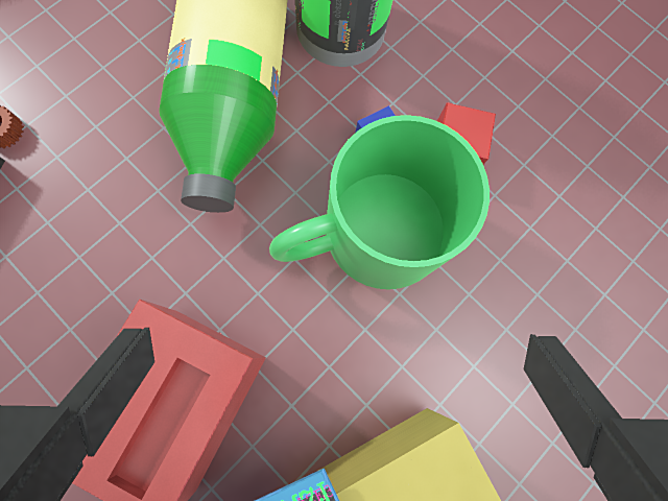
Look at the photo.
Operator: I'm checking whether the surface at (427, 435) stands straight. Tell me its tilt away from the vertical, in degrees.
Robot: 1
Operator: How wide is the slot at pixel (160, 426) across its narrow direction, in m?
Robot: 0.018
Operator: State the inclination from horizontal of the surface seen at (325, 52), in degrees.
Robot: 89
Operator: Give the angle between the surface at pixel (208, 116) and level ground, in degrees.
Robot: 32
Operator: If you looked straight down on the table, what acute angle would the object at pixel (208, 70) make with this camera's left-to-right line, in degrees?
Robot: 86
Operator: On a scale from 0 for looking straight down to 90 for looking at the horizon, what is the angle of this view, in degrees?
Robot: 13
